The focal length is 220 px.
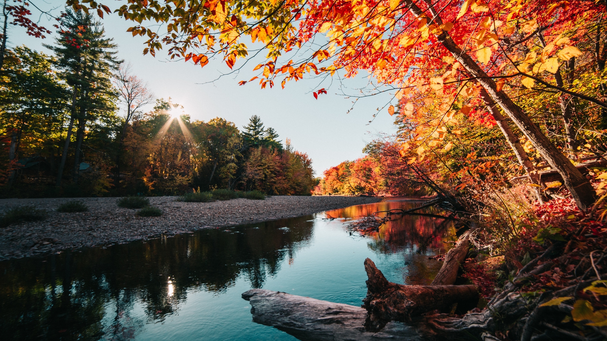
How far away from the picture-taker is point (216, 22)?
2453 millimetres

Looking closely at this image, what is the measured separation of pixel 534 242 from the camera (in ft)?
8.20

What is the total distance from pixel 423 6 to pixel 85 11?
18.1 feet

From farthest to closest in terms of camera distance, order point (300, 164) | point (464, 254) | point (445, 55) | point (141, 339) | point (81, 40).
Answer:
point (300, 164) > point (81, 40) > point (464, 254) > point (445, 55) > point (141, 339)

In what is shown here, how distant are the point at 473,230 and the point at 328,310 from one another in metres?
4.16

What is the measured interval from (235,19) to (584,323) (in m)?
3.50

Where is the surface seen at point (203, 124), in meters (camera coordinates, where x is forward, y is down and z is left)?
(27.27, -5.67, 12.35)

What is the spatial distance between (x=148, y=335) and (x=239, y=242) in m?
5.05

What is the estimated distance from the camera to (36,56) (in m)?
17.3

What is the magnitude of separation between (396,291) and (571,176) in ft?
7.59

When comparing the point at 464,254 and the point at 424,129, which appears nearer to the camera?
the point at 424,129

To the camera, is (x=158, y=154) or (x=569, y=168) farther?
(x=158, y=154)

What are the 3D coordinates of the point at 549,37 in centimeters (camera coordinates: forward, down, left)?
(539, -325, -599)

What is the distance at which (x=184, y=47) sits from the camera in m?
2.63

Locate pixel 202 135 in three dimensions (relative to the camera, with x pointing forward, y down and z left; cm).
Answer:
(2609, -412, 1187)

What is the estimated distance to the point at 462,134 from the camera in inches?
316

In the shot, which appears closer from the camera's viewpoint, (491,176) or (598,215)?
(598,215)

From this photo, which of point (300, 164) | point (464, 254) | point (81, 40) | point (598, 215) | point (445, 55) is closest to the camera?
point (598, 215)

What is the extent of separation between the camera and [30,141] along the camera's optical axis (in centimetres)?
1702

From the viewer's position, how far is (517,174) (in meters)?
4.63

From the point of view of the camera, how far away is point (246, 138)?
3266cm

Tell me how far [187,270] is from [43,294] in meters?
2.50

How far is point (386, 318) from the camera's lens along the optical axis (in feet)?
8.80
